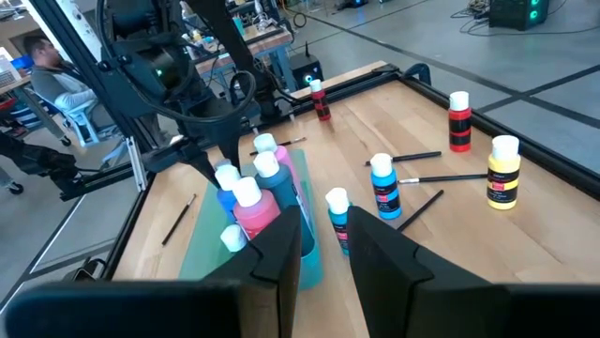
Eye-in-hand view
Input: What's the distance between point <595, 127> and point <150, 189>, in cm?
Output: roughly 216.9 cm
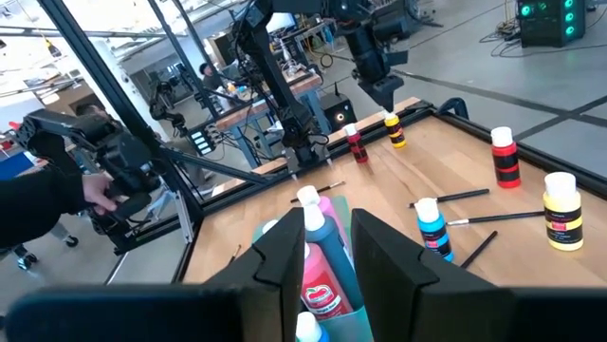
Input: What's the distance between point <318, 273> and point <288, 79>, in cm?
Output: roughly 207.1 cm
